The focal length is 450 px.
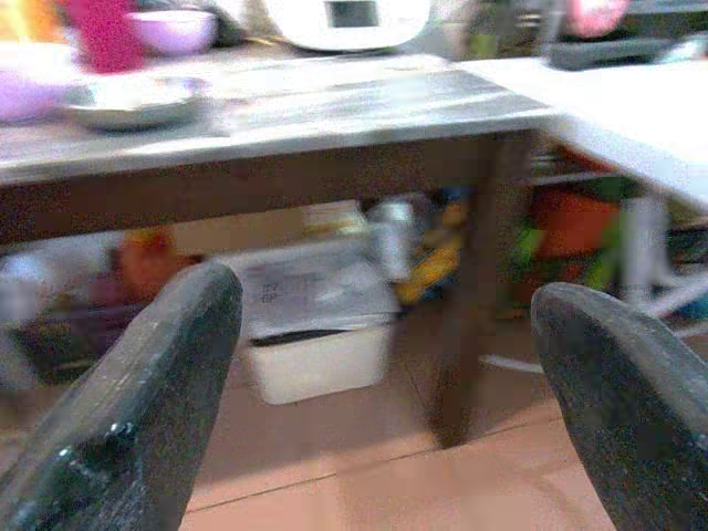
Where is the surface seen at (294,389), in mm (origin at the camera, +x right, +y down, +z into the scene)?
(-143, 279, 1007)

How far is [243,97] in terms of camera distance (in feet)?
1.86

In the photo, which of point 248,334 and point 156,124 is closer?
point 156,124

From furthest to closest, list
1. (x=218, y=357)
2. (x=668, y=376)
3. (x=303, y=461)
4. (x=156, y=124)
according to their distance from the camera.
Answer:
(x=303, y=461)
(x=156, y=124)
(x=218, y=357)
(x=668, y=376)

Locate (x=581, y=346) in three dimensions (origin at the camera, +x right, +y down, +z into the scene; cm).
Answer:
(4.1, 1.5, 8.3)

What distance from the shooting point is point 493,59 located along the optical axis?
3.326ft

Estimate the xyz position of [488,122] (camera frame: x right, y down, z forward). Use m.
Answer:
(0.143, -0.158, 0.497)

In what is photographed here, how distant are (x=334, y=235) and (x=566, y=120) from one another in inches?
24.76

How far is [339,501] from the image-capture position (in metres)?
0.86

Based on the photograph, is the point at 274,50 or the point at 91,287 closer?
the point at 274,50

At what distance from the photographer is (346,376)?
40.19 inches

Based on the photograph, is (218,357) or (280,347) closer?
(218,357)

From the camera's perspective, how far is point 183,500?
73mm

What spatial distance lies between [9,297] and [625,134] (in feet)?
3.71

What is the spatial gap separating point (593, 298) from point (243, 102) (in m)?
0.54

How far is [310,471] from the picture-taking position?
0.91m

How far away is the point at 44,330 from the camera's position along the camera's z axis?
1.01 metres

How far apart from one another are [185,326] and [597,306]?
2.82 inches

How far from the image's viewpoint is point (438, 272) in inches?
39.18

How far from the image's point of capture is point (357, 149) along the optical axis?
48.9cm

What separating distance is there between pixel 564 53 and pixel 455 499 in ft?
2.69

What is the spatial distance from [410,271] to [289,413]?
1.380 feet

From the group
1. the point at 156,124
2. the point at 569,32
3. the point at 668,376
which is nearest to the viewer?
the point at 668,376
